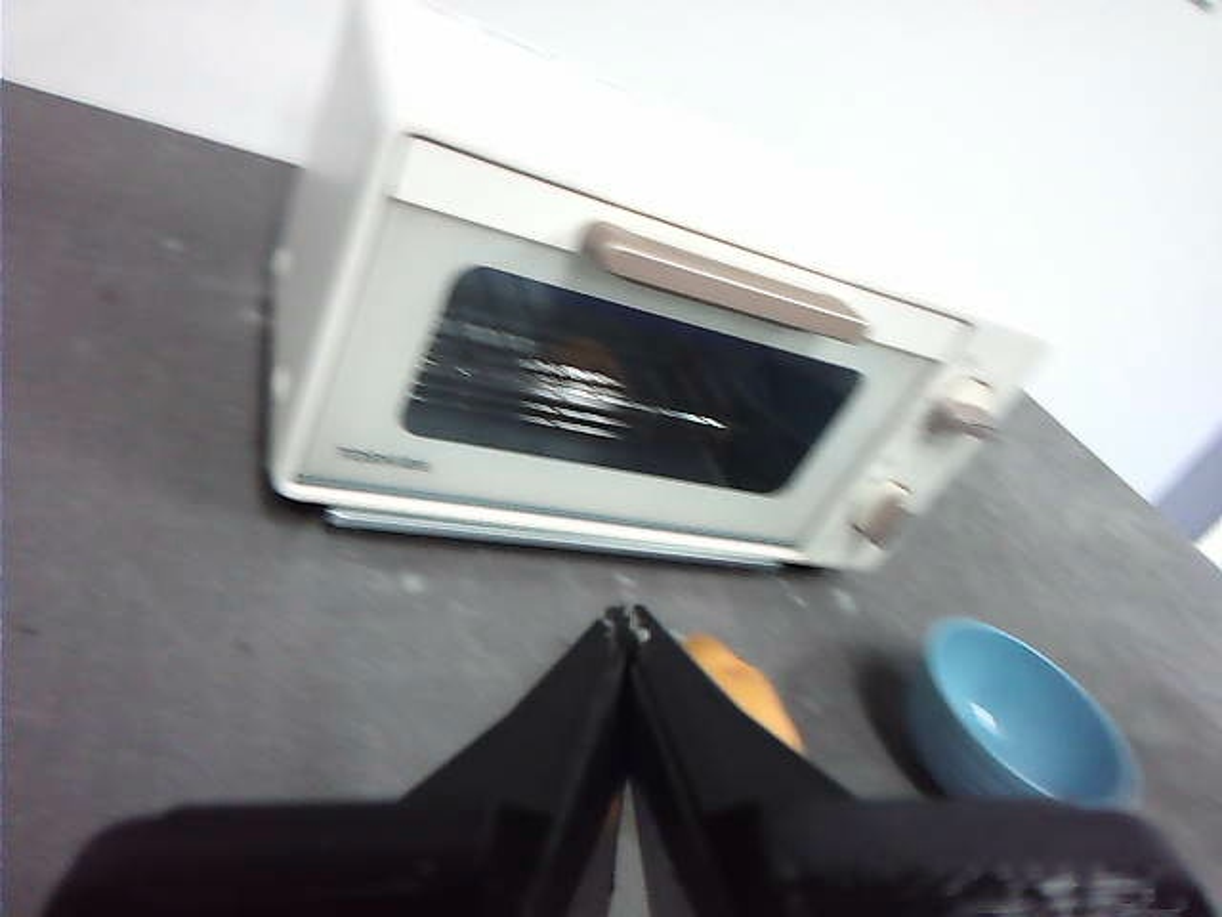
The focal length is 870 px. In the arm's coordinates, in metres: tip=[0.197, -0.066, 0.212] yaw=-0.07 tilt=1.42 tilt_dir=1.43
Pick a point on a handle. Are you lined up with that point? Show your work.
Handle: at (631, 256)
Spot straight below the gripper: below the image
Error right in the image ≈ 0.004 m
Error up in the image ≈ 0.225 m
Image right, in the arm's axes = (cos(yaw), sin(yaw)) = (cos(-0.07), sin(-0.07)) = (0.998, -0.070)
Image up, in the arm's axes = (-sin(yaw), cos(yaw)) = (0.070, 0.998)
Move = error right * image right + error up * image up = 0.004 * (0.998, -0.070) + 0.225 * (0.070, 0.998) = (0.020, 0.224) m
Target = tip + move = (0.197, -0.066) + (0.020, 0.224) = (0.217, 0.158) m
Length of the move = sqrt(0.020^2 + 0.224^2) = 0.225 m
Lined up (within 0.02 m)? 0.225 >= 0.02, so no
